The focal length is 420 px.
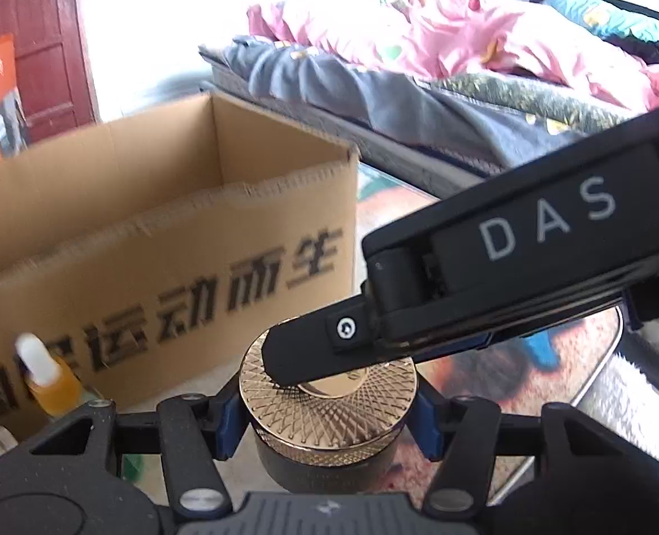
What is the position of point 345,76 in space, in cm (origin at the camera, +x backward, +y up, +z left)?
(-65.6, 31.9, -2.6)

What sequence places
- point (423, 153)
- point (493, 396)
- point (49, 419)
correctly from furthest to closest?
point (423, 153)
point (493, 396)
point (49, 419)

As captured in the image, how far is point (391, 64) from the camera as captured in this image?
742mm

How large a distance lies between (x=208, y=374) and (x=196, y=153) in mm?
233

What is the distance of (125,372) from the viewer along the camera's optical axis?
0.202 metres

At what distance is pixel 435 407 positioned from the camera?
10.2 centimetres

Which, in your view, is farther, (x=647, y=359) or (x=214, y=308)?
(x=647, y=359)

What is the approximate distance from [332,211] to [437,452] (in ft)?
0.518

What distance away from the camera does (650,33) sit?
0.898m

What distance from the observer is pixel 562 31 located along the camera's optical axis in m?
0.549

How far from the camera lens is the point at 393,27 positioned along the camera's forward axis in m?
0.821

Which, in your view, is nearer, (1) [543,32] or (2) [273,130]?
(2) [273,130]

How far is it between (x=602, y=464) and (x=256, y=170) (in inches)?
12.76

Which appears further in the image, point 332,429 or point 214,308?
point 214,308

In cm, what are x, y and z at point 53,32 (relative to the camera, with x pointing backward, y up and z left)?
(-137.3, 106.7, 123.1)

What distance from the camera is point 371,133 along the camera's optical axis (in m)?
0.590

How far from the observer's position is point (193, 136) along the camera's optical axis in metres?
0.374

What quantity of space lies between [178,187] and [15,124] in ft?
4.082

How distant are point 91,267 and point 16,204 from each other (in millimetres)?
223

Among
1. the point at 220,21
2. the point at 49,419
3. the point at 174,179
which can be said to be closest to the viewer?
the point at 49,419

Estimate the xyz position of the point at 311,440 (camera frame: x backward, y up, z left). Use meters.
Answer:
(-0.105, -0.046, 0.005)

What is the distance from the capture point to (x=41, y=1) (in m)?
1.258

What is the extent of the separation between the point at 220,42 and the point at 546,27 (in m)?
0.904
